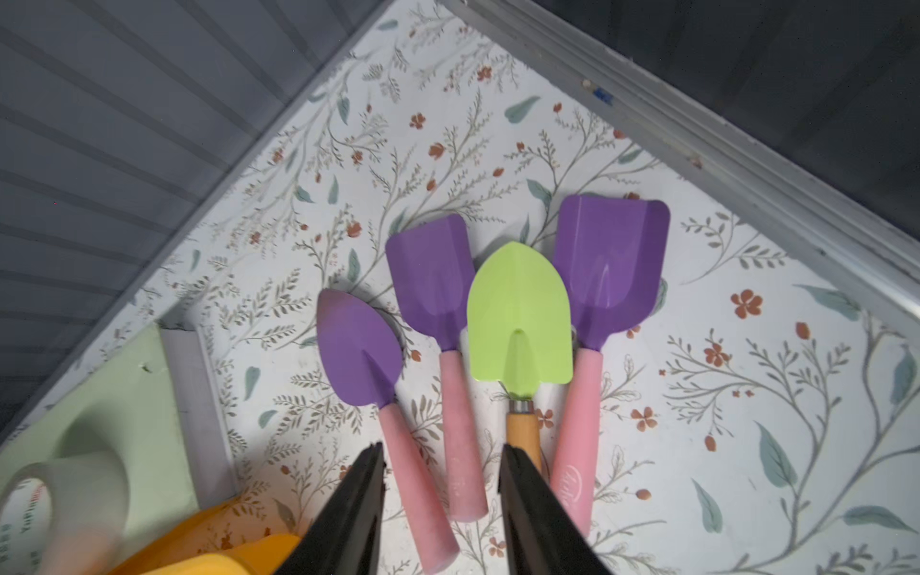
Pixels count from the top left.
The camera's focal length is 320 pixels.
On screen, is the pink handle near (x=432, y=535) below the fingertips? Yes.
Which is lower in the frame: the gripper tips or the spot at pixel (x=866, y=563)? In the frame, the spot at pixel (x=866, y=563) appears lower than the gripper tips.
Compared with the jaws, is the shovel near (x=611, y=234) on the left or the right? Hmm, right.
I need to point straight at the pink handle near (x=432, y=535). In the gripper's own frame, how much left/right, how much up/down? Move 1.0 centimetres to the left and 14.3 centimetres down.
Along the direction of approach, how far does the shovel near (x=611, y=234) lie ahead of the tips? 15.5 centimetres along the approach axis.
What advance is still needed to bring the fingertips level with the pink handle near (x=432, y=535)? 5.6 centimetres along the approach axis.
